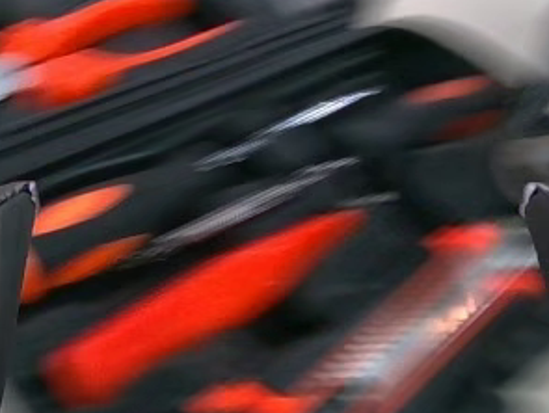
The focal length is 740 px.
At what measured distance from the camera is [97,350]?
0.594 feet

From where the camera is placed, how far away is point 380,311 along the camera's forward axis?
0.702ft

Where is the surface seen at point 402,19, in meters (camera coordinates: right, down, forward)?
(0.054, -0.080, 0.313)

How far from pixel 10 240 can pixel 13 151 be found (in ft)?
0.414

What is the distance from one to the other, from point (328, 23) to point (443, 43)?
50mm

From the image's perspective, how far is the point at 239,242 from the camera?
0.219 meters

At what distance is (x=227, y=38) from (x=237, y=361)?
130mm

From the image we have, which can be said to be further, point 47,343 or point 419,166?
point 419,166

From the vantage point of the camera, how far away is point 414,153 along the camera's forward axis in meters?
0.258

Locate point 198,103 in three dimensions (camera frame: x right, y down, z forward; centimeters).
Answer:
(-2.6, -3.5, 24.2)

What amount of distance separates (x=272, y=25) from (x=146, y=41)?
0.051 metres

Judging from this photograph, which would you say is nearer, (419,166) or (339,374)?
(339,374)

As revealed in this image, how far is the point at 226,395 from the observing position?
18.3 cm

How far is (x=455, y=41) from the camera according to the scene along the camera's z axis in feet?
1.009

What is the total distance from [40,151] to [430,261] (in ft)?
0.403

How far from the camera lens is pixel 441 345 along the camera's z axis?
0.209m

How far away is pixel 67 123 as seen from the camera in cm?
21.6

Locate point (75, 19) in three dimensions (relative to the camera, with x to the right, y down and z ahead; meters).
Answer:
(-0.070, -0.066, 0.250)

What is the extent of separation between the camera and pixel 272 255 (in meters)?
0.214

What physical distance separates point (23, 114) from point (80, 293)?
6.0cm
